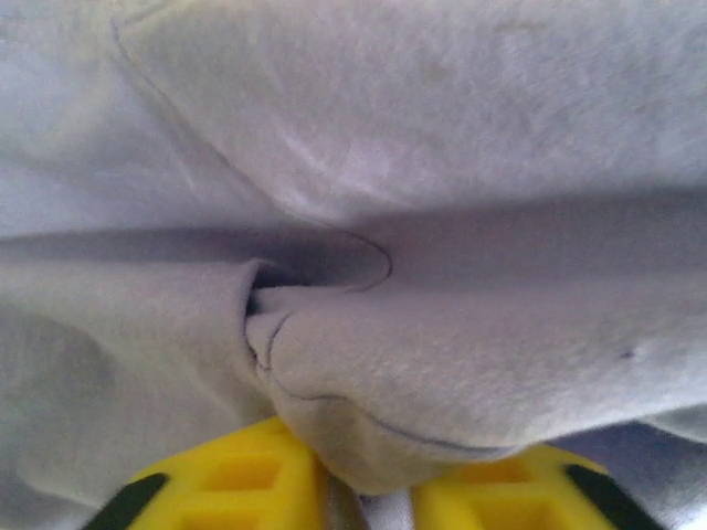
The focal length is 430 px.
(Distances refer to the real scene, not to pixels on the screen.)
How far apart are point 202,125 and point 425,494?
0.268ft

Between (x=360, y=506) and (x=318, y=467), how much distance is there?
0.042ft

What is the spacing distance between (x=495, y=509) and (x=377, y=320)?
3.1 cm

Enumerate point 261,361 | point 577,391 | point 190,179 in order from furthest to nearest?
point 190,179 > point 261,361 > point 577,391

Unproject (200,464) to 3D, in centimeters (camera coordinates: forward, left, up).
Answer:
(6.7, 2.5, -3.1)

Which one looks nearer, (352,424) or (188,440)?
(352,424)

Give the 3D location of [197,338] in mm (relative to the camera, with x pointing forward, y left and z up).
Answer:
(85, 32, -14)

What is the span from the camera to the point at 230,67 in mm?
85

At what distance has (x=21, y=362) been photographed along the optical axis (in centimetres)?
10.9

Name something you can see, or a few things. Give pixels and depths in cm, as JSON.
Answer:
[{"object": "t-shirt", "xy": [377, 409], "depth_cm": 5.8}]

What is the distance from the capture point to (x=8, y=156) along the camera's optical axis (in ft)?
0.333

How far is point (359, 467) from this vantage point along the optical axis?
0.062 meters

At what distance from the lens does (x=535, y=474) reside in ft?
0.206

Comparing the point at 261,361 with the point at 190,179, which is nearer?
the point at 261,361

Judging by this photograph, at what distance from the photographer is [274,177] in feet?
0.312

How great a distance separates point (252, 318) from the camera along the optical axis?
0.080m

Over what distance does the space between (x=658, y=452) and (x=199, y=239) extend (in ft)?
0.356

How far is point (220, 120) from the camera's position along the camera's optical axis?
91mm
